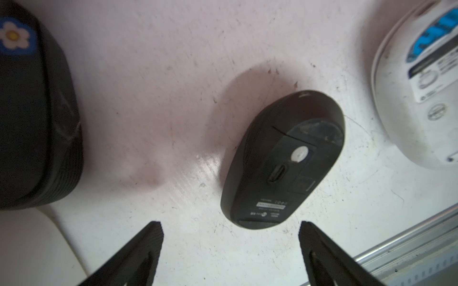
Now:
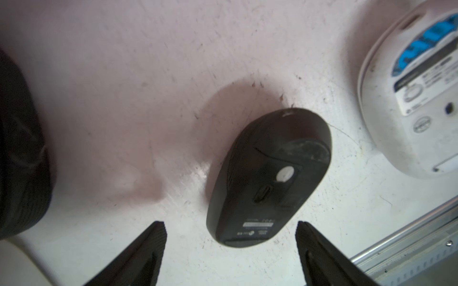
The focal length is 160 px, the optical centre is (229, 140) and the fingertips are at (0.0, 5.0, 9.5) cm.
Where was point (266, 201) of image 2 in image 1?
[280, 181]
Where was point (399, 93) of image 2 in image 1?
[414, 79]
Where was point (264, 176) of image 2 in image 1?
[280, 155]
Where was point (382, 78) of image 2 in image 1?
[397, 64]
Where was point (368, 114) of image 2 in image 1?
[381, 103]
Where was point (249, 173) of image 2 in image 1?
[266, 151]
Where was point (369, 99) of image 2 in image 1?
[382, 86]
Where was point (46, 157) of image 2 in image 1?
[80, 132]
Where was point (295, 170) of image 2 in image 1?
[309, 151]
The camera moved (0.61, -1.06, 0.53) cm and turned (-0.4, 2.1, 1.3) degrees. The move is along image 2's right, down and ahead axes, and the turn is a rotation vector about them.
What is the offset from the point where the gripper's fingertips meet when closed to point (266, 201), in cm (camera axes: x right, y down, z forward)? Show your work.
Same point in image 1: (280, 181)
Lens distortion: small
Without the rotation = (280, 181) rotated by (0.4, -2.1, -1.3) degrees = (274, 178)
Parallax in y = 178 - 201 = -23 px
Pixels from centre = 178 - 140 = 38 px
Depth = (focal length * move down - pixels from centre * move ahead) / parallax = (160 * (-1.06) - 38 * 0.53) / (-23) = (-169.6 - 20.14) / (-23) = -189.74 / (-23) = 8.2 cm
Right of the camera ~ 1.9 cm
Down from the camera ~ 2.9 cm
From the fingertips = (right, down, depth) - fingertips = (1.9, 2.9, 8.2) - (0.0, 5.0, 9.5) = (1.9, -2.1, -1.3) cm
Between the fingers? no
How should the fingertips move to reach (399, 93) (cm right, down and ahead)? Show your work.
Same point in image 1: (414, 79)
Lens distortion: small
Without the rotation = (414, 79) rotated by (0.4, -2.1, -1.3) degrees = (400, 76)
Parallax in y = 76 - 93 = -17 px
Pixels from centre = 76 - 140 = -64 px
Depth = (focal length * move down - pixels from centre * move ahead) / parallax = (160 * (-1.06) - (-64) * 0.53) / (-17) = (-169.6 - (-33.92)) / (-17) = -135.68 / (-17) = 8.0 cm
Right of the camera = (x - centre x) * depth / focal length = (399 - 229) * 8.0 / 160 = 8.5 cm
Down from the camera = (y - centre y) * depth / focal length = (93 - 140) * 8.0 / 160 = -2.4 cm
From the fingertips = (right, down, depth) - fingertips = (8.5, -2.4, 8.0) - (0.0, 5.0, 9.5) = (8.5, -7.4, -1.5) cm
Between the fingers? no
